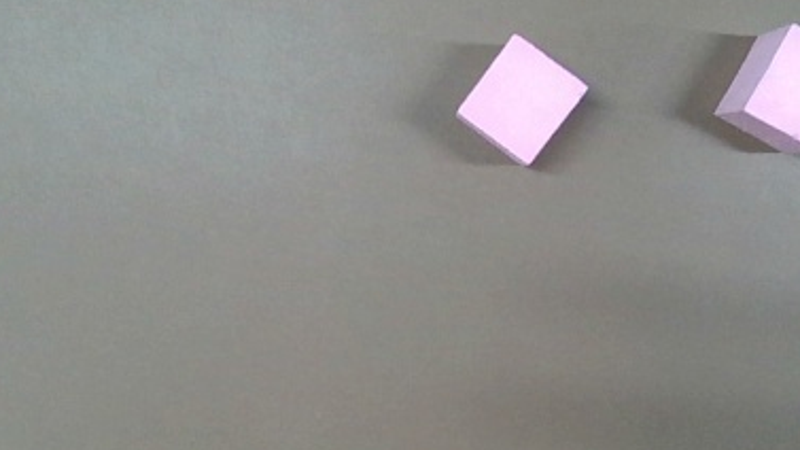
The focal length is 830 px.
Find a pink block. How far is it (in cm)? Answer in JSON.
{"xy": [527, 94], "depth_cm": 53.5}
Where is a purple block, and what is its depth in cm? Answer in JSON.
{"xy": [794, 83], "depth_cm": 53.3}
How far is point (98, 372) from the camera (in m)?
0.631
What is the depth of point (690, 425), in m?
0.633
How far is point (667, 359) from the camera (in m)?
0.625
